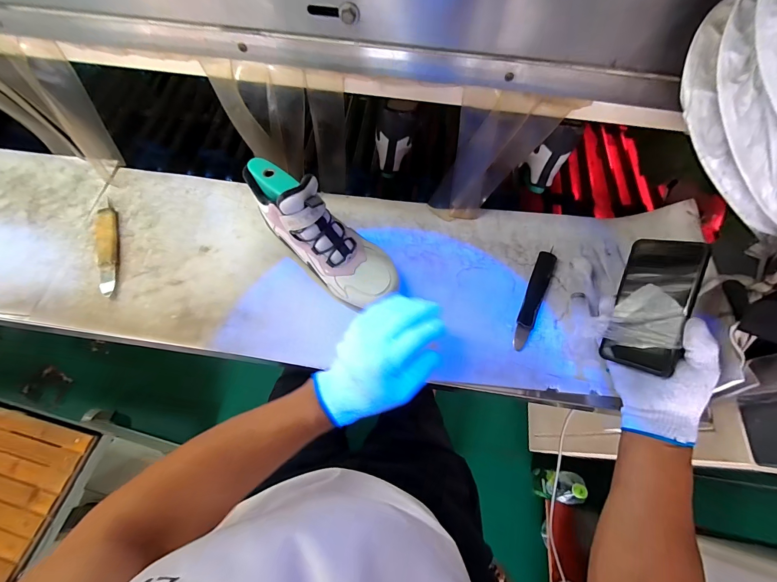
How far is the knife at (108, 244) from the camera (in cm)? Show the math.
Edges: (104, 207), (109, 297)
Physical size parallel to the image plane: about 14.4 cm
Size in the image = sqrt((109 - 104)^2 + (297 - 207)^2) = 90 px
Focal length: about 340 px
Distance from the camera = focal length * physical size / size in the image = 340 * 14.4 / 90 = 54.4 cm
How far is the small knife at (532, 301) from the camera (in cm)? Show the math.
Edges: (550, 251), (515, 348)
Physical size parallel to the image plane: about 15.8 cm
Size in the image = sqrt((550 - 515)^2 + (348 - 251)^2) = 103 px
Distance from the camera = focal length * physical size / size in the image = 340 * 15.8 / 103 = 52.2 cm
